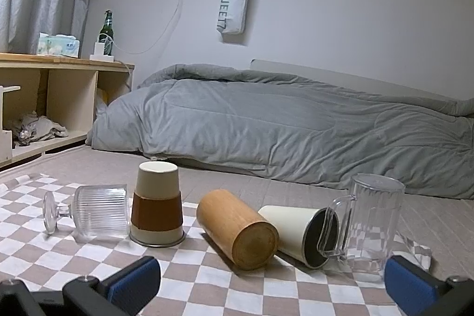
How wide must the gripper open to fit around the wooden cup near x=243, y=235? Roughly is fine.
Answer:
approximately 7 cm
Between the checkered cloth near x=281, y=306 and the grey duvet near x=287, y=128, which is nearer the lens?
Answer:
the checkered cloth
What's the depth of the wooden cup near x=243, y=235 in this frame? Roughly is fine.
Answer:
approximately 40 cm
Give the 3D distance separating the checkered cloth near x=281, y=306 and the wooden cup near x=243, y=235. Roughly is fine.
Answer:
approximately 10 cm
